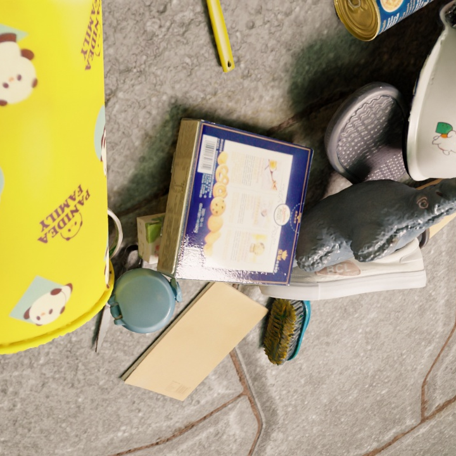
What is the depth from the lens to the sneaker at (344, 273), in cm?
85.4
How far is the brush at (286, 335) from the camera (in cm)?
94.4
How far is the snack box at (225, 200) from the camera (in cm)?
70.2
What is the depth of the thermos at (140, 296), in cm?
62.9
